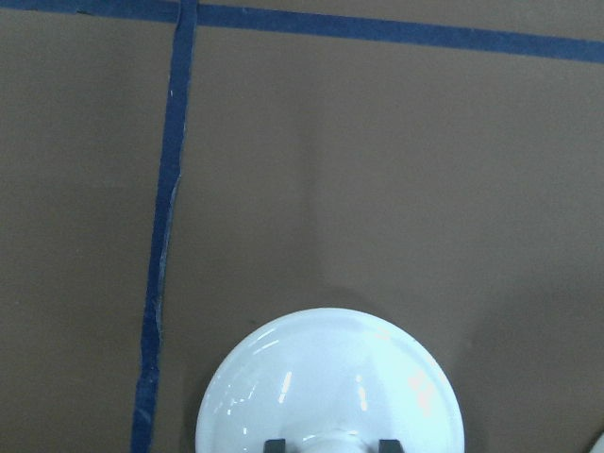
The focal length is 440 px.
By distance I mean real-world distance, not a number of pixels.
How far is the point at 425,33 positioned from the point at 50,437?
0.241 meters

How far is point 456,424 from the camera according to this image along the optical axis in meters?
0.184

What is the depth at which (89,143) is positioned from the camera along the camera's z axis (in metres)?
0.193

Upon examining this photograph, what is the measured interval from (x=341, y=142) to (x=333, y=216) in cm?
3.3

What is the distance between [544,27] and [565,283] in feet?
0.371

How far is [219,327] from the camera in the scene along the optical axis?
0.191 m

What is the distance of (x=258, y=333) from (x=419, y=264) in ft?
0.248

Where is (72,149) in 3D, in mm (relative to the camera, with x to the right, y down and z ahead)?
(-101, -35, 193)

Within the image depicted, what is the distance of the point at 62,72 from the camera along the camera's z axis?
0.635 feet

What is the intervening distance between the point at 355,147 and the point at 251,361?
10.2cm

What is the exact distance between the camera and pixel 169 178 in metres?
0.193

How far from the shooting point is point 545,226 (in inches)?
7.54

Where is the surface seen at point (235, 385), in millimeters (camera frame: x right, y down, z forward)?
(-28, 65, 183)

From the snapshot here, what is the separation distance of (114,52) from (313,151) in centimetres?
9.8

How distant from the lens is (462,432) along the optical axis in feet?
0.611

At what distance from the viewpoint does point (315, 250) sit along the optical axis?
19.2cm

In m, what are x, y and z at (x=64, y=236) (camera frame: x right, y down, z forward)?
(-0.104, 0.003, 0.192)

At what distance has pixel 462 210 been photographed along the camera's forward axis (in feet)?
0.629
